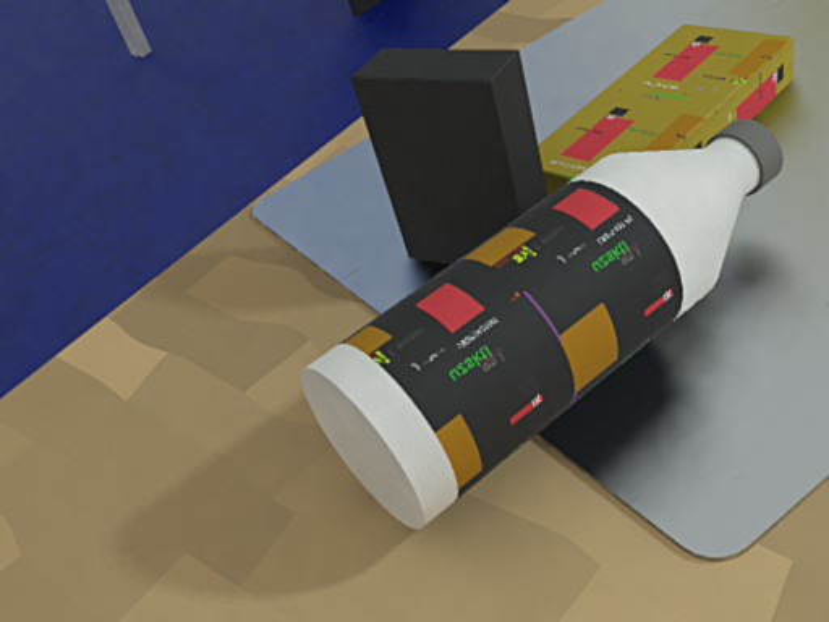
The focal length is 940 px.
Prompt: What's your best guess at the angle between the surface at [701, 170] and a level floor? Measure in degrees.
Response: 40

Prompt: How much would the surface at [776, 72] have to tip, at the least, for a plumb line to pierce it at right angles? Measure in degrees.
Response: 90

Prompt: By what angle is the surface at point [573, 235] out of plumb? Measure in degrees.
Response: 71

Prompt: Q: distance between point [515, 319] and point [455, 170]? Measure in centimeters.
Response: 11.4

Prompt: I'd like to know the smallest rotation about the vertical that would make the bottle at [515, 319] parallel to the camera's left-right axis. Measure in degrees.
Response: 38

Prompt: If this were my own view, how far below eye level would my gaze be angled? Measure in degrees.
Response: 38

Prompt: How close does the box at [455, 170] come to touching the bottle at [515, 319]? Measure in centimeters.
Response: 1.8

